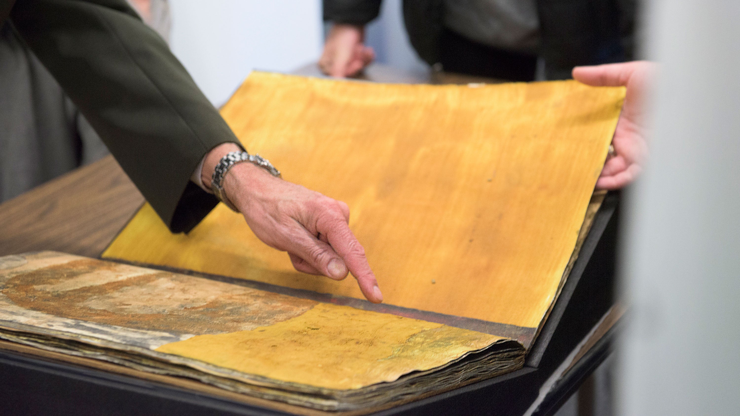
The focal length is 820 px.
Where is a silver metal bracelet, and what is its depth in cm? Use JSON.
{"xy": [228, 165], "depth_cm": 77.0}
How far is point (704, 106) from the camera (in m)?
0.38
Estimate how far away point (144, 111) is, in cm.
81.3
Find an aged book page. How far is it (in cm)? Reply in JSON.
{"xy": [414, 187], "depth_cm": 81.0}
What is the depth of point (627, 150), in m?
0.81
